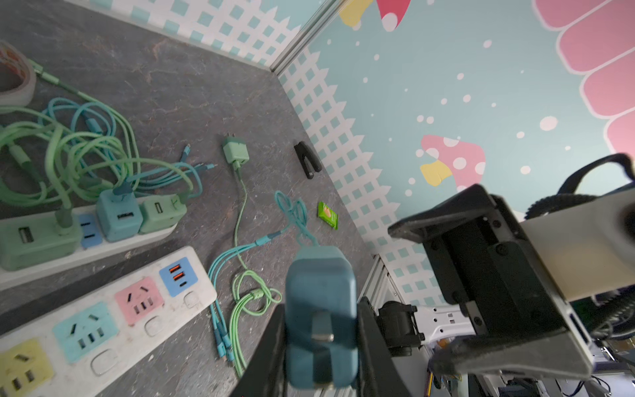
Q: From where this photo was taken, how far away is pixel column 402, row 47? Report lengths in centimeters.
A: About 64.5 cm
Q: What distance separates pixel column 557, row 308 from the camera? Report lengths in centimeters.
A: About 13.9 cm
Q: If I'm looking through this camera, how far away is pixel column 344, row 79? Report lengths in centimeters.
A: About 73.4 cm
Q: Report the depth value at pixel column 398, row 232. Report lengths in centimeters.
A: About 15.6 cm
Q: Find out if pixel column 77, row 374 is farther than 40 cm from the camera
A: No
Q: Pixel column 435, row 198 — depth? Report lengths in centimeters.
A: About 67.5 cm
